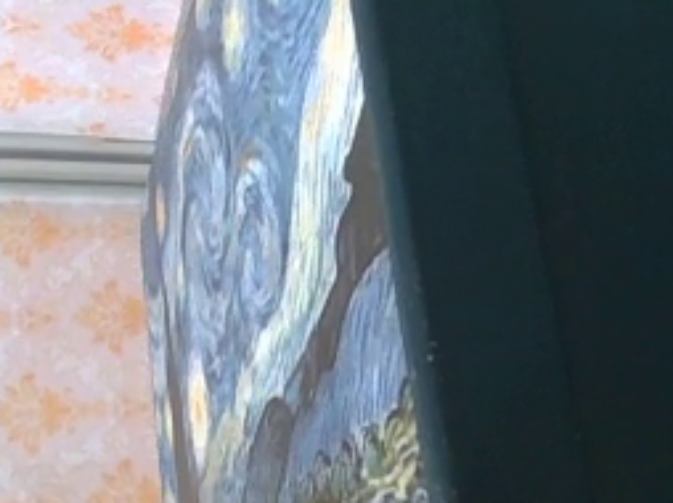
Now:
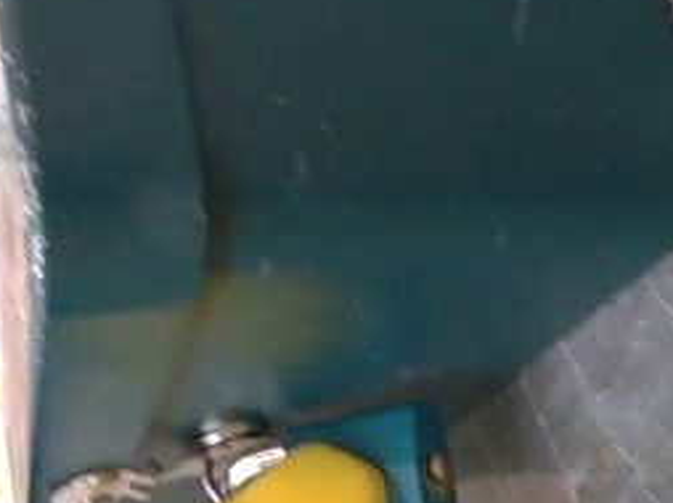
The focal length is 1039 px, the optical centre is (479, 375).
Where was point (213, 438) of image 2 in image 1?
moved
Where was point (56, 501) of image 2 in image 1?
moved
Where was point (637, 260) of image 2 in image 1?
out of view
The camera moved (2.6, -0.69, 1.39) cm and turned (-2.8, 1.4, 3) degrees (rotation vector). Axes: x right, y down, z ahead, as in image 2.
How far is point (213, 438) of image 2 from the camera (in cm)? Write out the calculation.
Same point in image 1: it moved, so can't triangulate
Depth ~ 15.2 cm
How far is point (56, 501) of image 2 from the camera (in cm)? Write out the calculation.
Same point in image 1: it moved, so can't triangulate
Depth ~ 15.8 cm
